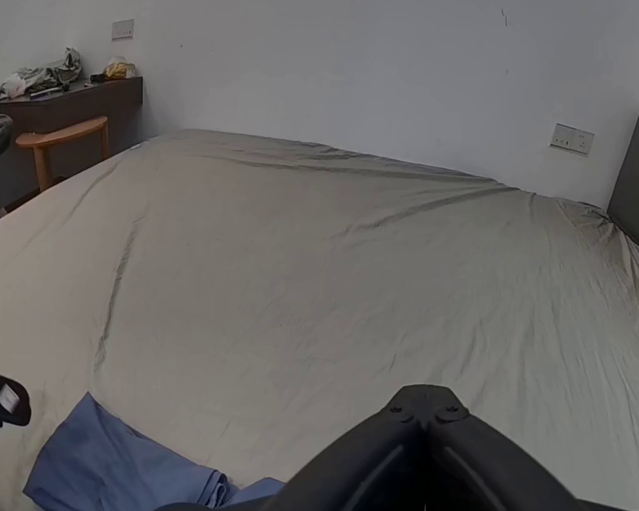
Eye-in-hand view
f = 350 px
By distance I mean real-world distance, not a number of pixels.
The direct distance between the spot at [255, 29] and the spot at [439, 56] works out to 764 mm.
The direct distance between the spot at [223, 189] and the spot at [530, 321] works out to 871 mm.
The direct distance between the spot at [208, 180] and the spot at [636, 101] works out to 1605 mm.
